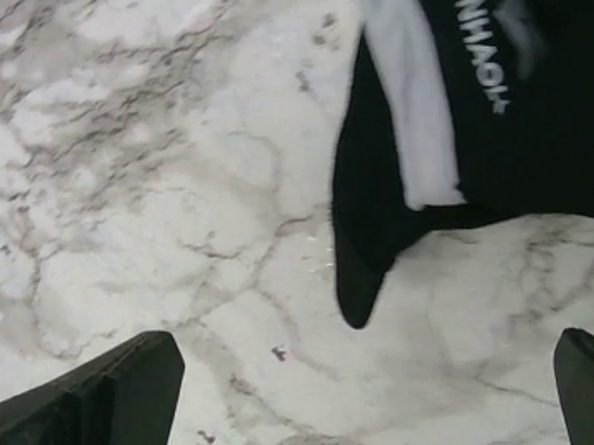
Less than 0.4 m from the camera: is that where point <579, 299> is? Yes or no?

Yes

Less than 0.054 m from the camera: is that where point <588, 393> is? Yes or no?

No

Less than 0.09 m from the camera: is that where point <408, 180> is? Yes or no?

No

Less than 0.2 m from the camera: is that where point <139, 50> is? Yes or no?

No

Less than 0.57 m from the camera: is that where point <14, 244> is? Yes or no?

Yes

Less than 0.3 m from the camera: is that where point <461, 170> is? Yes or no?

Yes

